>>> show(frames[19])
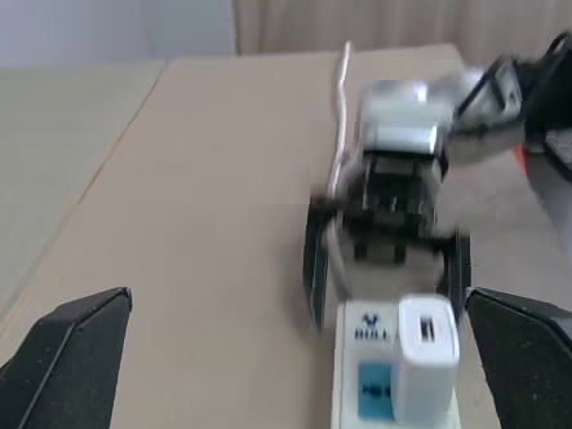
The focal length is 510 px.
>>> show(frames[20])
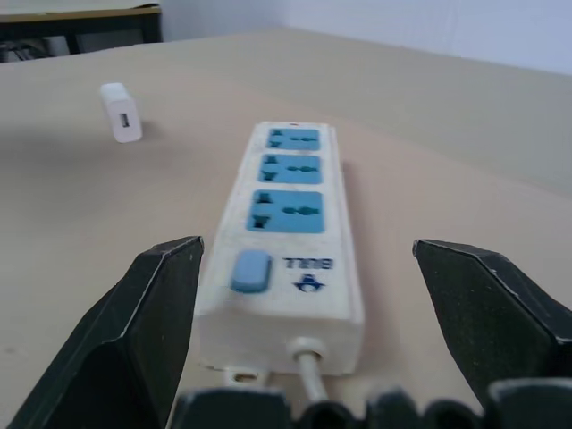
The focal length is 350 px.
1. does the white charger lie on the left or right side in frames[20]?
left
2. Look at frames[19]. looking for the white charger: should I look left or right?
right
